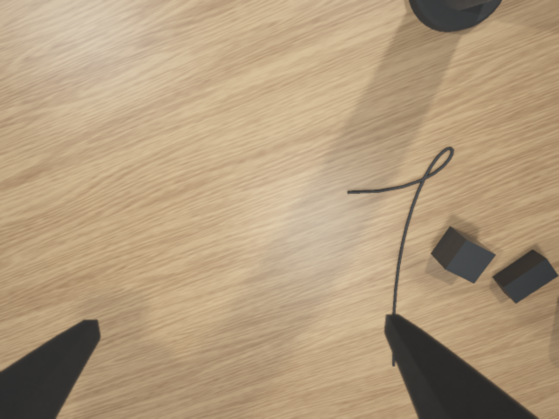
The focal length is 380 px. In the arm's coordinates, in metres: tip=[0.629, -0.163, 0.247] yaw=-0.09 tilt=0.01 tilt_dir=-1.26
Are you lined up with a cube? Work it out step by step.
Cube: at (462, 255)
Going straight down, the gripper lands at: (258, 164)
Error right in the image ≈ 0.219 m
Error up in the image ≈ -0.095 m
Image right, in the arm's axes = (cos(yaw), sin(yaw)) = (cos(-0.09), sin(-0.09)) = (0.996, -0.090)
Image up, in the arm's axes = (-sin(yaw), cos(yaw)) = (0.090, 0.996)
Move = error right × image right + error up × image up = 0.219 × (0.996, -0.090) + (-0.095) × (0.090, 0.996) = (0.210, -0.114) m
Target = tip + move = (0.629, -0.163) + (0.210, -0.114) = (0.839, -0.277) m
Length of the move = √(0.210² + (-0.114)²) = 0.239 m
Lined up (within 0.02 m)? 0.239 ≥ 0.02, so no
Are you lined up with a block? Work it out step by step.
Block: at (525, 276)
Going straight down, the gripper lands at: (258, 164)
Error right in the image ≈ 0.306 m
Error up in the image ≈ -0.130 m
Image right, in the arm's axes = (cos(yaw), sin(yaw)) = (cos(-0.09), sin(-0.09)) = (0.996, -0.090)
Image up, in the arm's axes = (-sin(yaw), cos(yaw)) = (0.090, 0.996)
Move = error right × image right + error up × image up = 0.306 × (0.996, -0.090) + (-0.130) × (0.090, 0.996) = (0.293, -0.157) m
Target = tip + move = (0.629, -0.163) + (0.293, -0.157) = (0.922, -0.320) m
Length of the move = √(0.293² + (-0.157)²) = 0.332 m
Lined up (within 0.02 m)? 0.332 ≥ 0.02, so no
